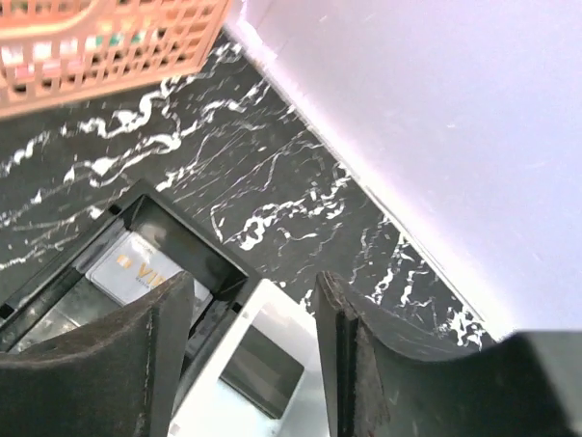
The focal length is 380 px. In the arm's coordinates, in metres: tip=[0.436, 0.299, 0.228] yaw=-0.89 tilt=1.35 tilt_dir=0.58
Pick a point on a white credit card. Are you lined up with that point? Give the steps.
White credit card: at (133, 267)
Spot straight below the gripper: (150, 351)
Offset right in the picture ≈ -0.025 m
Offset up in the picture ≈ 0.066 m
Picture right, in the arm's axes = (cos(yaw), sin(yaw)) = (cos(-0.89), sin(-0.89)) = (0.629, -0.777)
Picture up, in the arm's axes = (-sin(yaw), cos(yaw)) = (0.777, 0.629)
Move = offset right × picture right + offset up × picture up = -0.025 × (0.629, -0.777) + 0.066 × (0.777, 0.629) = (0.036, 0.061) m
Target = tip + move = (0.436, 0.299) + (0.036, 0.061) = (0.472, 0.360) m
Length of the move = √(0.036² + 0.061²) = 0.071 m
Lined up (within 0.02 m)? 0.071 ≥ 0.02, so no
